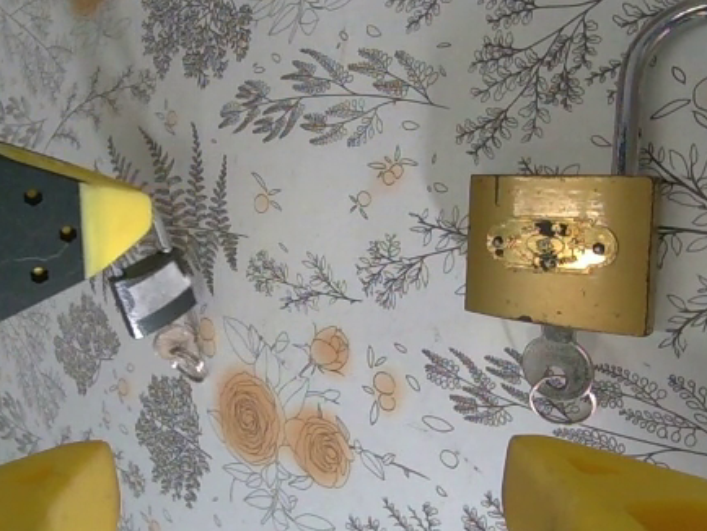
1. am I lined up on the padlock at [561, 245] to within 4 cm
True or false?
False.
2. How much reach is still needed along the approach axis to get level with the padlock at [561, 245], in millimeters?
It's 73 mm.
